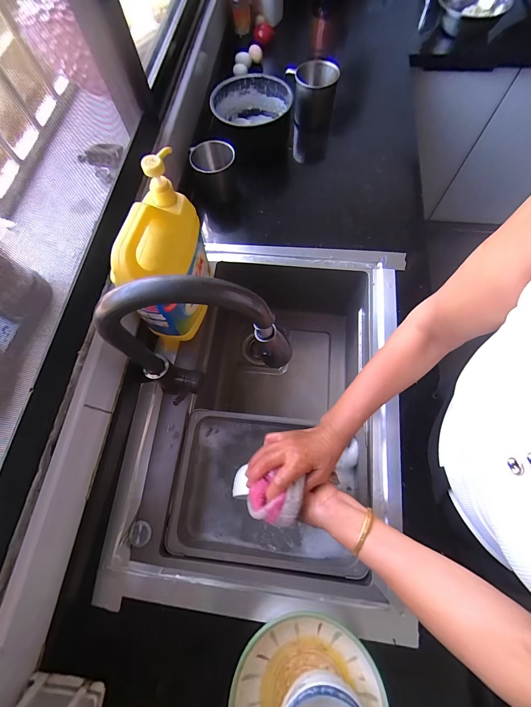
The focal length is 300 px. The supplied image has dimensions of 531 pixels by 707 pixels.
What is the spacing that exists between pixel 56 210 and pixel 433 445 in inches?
32.74

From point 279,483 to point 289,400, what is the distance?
0.403 m

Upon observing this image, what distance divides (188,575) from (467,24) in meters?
1.620

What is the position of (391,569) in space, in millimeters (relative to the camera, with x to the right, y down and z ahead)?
(141, 242, 335)

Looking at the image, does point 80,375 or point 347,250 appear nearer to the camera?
point 80,375

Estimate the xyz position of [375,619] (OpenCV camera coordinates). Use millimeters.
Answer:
(170, 410, 459)

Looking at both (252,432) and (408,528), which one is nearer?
(408,528)

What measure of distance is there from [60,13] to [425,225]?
5.406 ft

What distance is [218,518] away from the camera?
581mm

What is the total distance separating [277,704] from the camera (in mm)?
414

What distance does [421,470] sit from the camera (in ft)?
1.727

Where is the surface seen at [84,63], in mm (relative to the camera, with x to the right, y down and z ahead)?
(-391, -626, 645)

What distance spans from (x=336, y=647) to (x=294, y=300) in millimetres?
693

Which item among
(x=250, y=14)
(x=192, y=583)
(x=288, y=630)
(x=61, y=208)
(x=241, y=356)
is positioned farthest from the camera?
(x=250, y=14)

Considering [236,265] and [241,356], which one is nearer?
[236,265]

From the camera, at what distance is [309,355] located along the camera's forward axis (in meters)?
0.842

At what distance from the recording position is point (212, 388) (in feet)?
2.593

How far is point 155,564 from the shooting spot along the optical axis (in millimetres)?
495

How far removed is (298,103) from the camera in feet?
2.611

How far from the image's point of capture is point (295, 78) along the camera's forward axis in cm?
78.8

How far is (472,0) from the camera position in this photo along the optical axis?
3.377ft

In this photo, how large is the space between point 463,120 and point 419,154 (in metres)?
0.168

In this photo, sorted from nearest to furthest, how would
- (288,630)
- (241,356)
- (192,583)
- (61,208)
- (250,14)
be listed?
(288,630)
(192,583)
(61,208)
(241,356)
(250,14)
